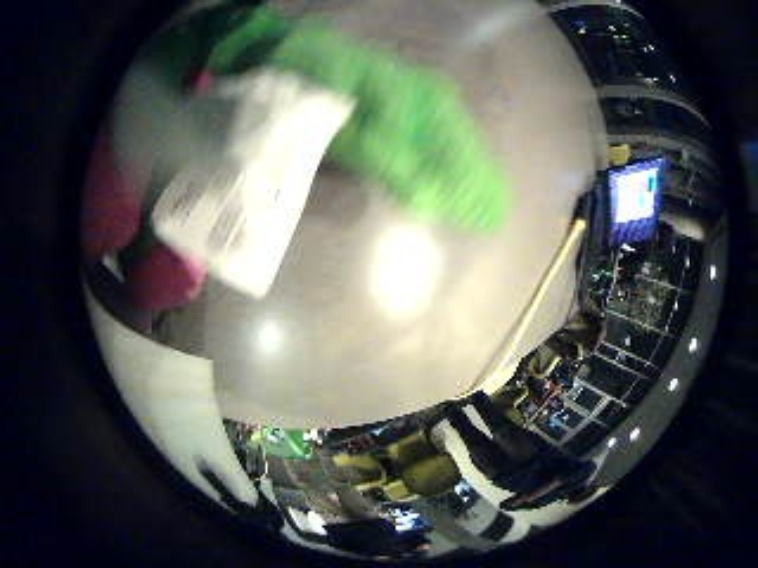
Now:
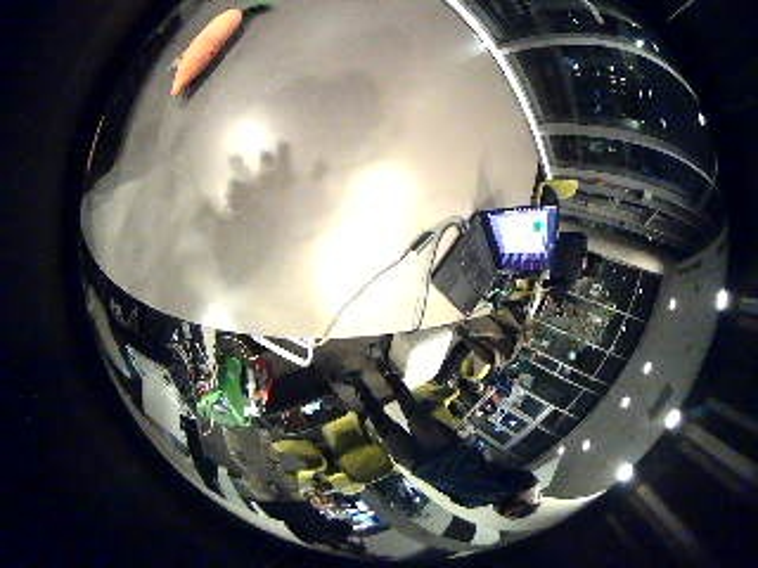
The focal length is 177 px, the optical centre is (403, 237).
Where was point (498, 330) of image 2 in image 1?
[581, 320]
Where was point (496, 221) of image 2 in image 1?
[617, 182]
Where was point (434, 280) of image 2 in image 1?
[585, 264]
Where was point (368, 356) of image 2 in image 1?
hidden
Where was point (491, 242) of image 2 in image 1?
[606, 212]
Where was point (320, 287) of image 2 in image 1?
[494, 310]
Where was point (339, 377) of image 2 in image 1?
hidden
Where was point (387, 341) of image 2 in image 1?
hidden
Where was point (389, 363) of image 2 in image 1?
hidden
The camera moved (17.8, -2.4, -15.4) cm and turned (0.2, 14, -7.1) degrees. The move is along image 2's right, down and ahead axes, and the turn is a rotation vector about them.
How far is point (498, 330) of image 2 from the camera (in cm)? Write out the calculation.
Same point in image 1: (581, 320)
Lens distortion: too large to triangulate
Depth ≈ 123.0 cm
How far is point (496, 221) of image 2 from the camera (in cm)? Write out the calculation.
Same point in image 1: (617, 182)
Lens distortion: too large to triangulate
Depth ≈ 49.8 cm
